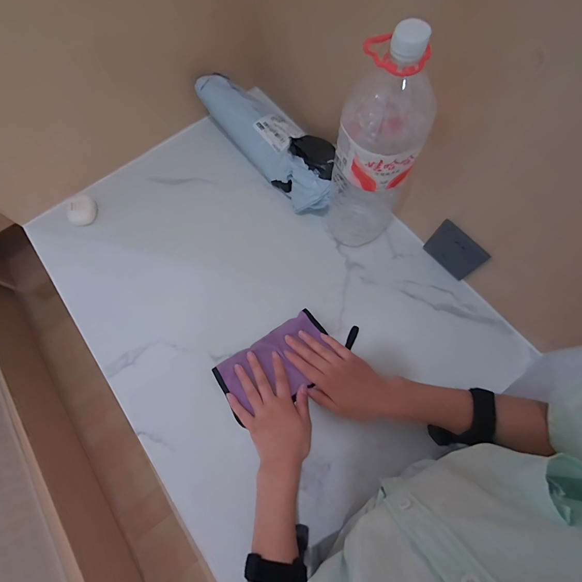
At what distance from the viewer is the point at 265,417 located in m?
0.446

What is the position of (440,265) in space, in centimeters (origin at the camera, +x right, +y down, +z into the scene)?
(26.2, -4.4, 55.7)

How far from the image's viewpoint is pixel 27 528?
872 millimetres

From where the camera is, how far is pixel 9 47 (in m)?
0.447

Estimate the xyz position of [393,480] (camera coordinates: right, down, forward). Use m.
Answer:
(0.134, 0.249, 0.407)

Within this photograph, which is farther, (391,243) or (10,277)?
(10,277)

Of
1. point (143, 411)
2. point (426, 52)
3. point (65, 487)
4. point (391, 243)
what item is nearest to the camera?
point (426, 52)

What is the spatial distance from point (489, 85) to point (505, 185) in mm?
113

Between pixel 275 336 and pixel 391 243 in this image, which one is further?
pixel 391 243

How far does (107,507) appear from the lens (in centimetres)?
110.0

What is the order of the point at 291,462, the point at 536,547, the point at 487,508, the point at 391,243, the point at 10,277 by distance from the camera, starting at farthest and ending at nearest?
the point at 10,277, the point at 391,243, the point at 291,462, the point at 487,508, the point at 536,547

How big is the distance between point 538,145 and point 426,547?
1.261 feet

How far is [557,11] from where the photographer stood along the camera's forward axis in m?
0.245

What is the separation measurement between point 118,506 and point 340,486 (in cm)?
113.6

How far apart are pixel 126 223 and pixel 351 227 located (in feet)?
1.432

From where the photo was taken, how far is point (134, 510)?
1.153 m

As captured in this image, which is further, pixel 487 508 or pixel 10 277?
pixel 10 277

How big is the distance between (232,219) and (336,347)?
32.3 centimetres

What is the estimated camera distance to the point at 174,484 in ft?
1.467

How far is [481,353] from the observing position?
1.672ft

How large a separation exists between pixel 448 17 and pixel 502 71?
87 millimetres

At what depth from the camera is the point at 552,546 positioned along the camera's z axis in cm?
21.2

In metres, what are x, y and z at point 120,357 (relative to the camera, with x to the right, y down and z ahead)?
(-0.287, 0.112, 0.504)
